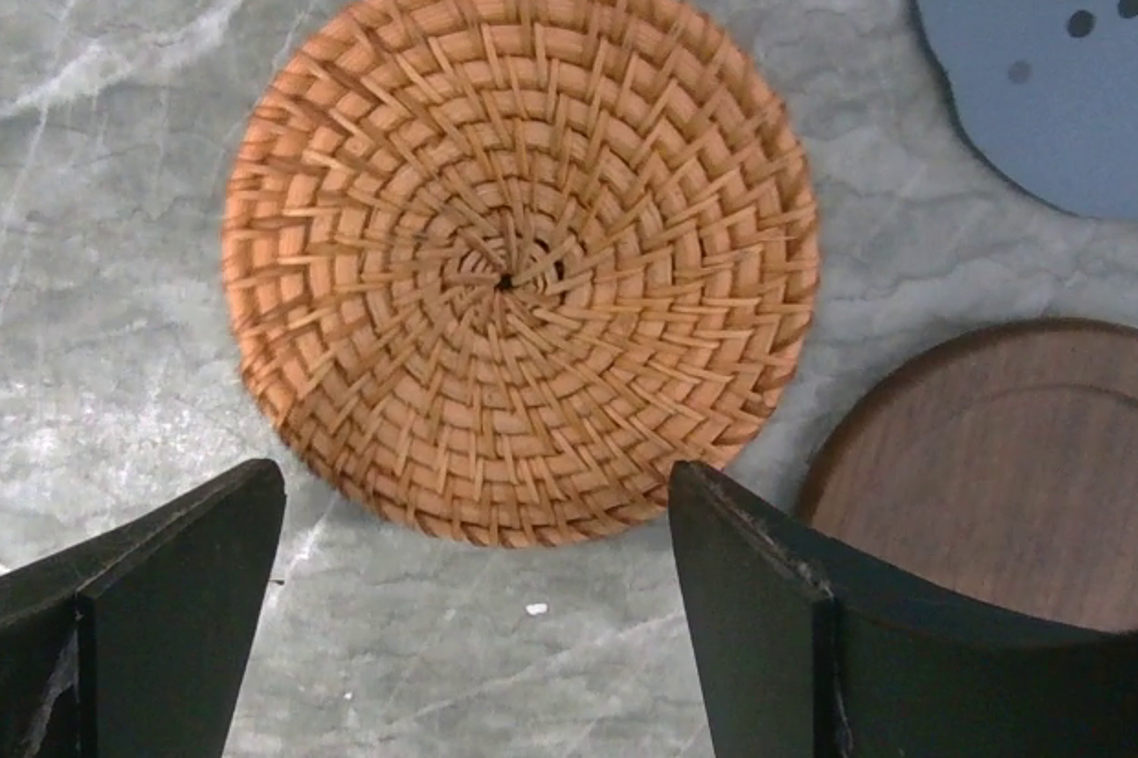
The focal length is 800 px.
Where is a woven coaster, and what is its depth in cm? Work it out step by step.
Pixel: (520, 228)
Edges: (229, 306), (811, 193)
Span in pixels = √((811 − 229)² + (306 − 193)²) = 593 px
Physical span ≈ 10.6 cm
Distance = focal length × physical span ÷ span in pixels = 800 × 10.6 ÷ 593 = 14.3 cm
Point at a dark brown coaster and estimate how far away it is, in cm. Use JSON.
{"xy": [1043, 467], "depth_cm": 15.2}
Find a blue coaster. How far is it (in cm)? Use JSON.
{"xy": [1098, 35], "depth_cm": 13.2}
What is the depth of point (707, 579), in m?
0.120
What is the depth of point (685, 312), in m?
0.145
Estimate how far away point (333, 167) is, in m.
0.141
